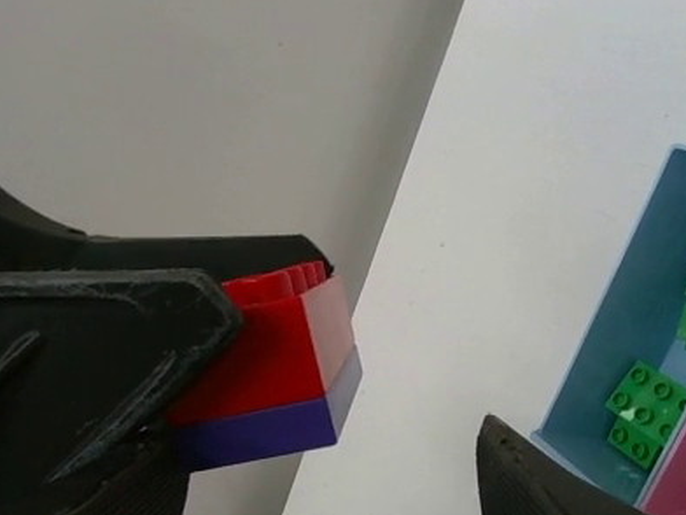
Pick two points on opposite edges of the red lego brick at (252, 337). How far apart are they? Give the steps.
Real size ≈ 2.5 cm
Opposite edges: (240, 279), (267, 408)
Apparent size = √((267 - 240)² + (408 - 279)²) = 132 px
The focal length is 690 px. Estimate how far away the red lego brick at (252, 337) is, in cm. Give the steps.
Depth = focal length · real size / apparent size = 690 · 2.5 / 132 = 13.1 cm
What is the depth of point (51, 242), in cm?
19.8
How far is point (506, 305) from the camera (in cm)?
52.4
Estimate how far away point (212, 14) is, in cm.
59.7
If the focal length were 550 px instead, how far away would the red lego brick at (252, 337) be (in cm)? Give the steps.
Depth = focal length · real size / apparent size = 550 · 2.5 / 132 = 10.4 cm
